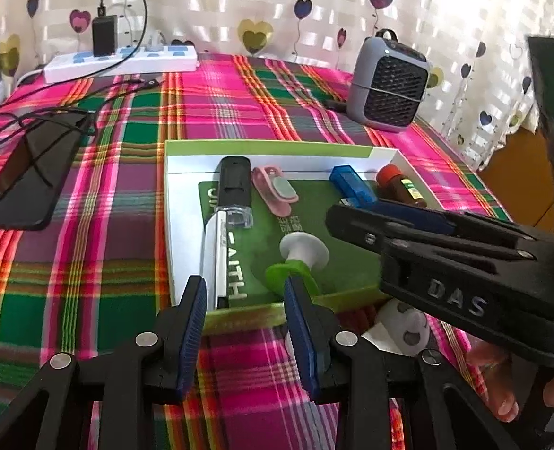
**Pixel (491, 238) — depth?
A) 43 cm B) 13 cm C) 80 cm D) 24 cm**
B

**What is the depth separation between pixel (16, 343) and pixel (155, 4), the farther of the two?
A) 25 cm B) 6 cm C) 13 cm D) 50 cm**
A

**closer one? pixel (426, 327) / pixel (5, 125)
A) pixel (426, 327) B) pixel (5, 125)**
A

